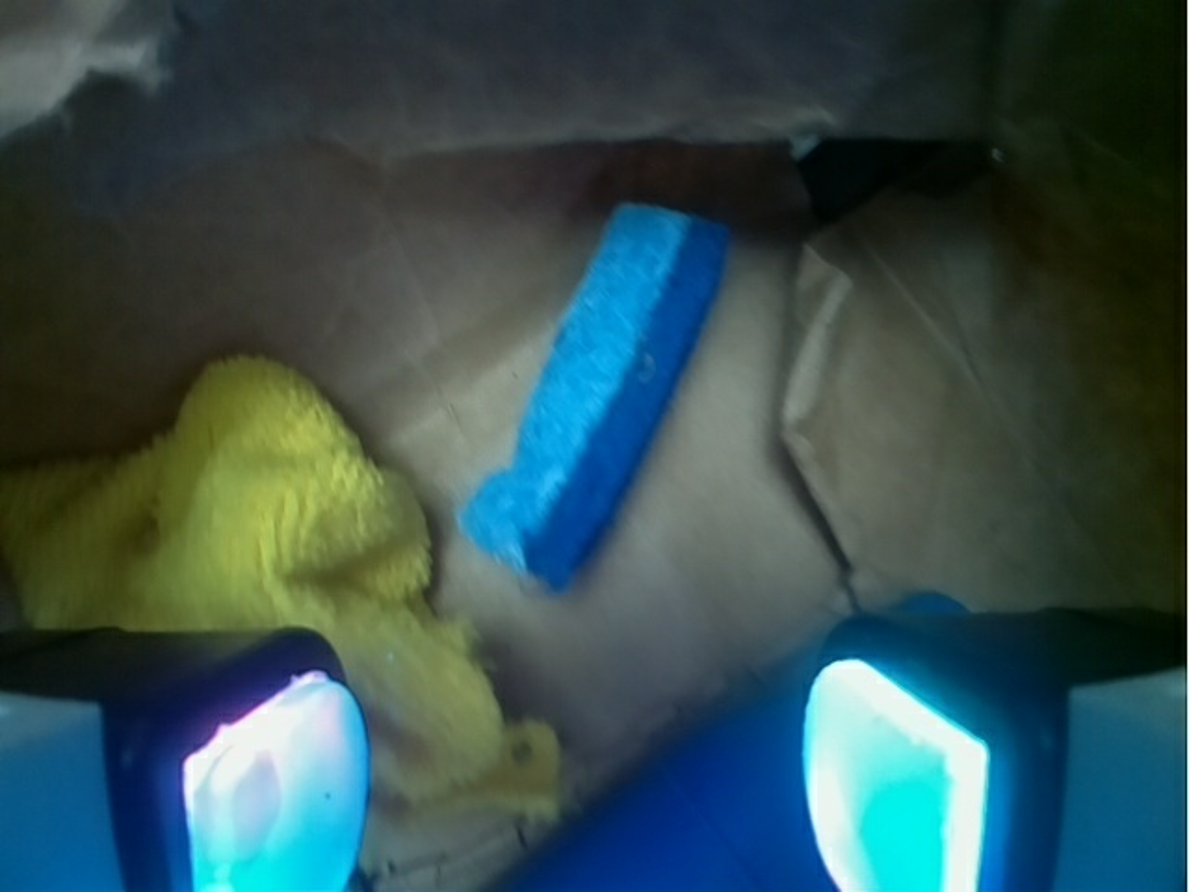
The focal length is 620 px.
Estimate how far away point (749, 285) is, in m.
0.127
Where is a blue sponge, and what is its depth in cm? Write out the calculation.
Position in the image: (604, 391)
Opposite edges: (513, 567), (689, 216)
Span in the image = sqrt((689 - 513)^2 + (567 - 216)^2) = 393 px
Physical span: about 6.5 cm
Distance from the camera = focal length * physical span / span in the image = 620 * 6.5 / 393 = 10.3 cm
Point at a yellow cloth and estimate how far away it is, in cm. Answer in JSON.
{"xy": [242, 519], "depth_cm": 7.9}
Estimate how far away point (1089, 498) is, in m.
0.121
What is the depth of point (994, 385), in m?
0.124
